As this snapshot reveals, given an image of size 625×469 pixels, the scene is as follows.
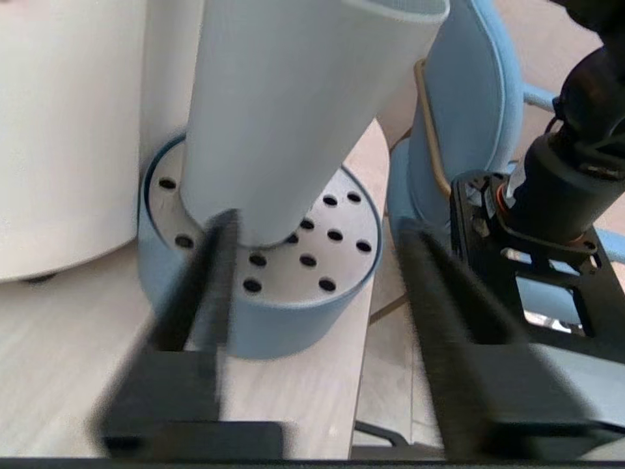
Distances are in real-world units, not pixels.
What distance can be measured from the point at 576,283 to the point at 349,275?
1.004 ft

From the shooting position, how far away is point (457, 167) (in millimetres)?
732

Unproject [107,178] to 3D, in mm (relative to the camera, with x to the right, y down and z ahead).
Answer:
(-84, -23, 168)

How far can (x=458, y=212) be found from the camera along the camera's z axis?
0.441m

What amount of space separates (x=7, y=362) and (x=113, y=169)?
9.3 cm

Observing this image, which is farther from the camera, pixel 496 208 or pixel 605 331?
pixel 496 208

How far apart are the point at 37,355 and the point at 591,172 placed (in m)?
0.422

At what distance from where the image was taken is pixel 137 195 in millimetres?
192

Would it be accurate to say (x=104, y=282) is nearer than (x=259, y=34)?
No

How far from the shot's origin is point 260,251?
18.9cm

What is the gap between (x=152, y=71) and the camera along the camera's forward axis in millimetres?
158

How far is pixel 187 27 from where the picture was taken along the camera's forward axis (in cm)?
17.1

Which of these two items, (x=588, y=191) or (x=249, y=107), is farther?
(x=588, y=191)

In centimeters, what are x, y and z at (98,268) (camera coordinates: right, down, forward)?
(-10.9, 1.7, 20.8)

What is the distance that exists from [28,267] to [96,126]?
0.238ft

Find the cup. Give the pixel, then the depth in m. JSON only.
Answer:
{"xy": [278, 124], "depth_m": 0.138}

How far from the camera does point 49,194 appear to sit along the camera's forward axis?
0.509 feet

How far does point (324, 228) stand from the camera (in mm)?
211
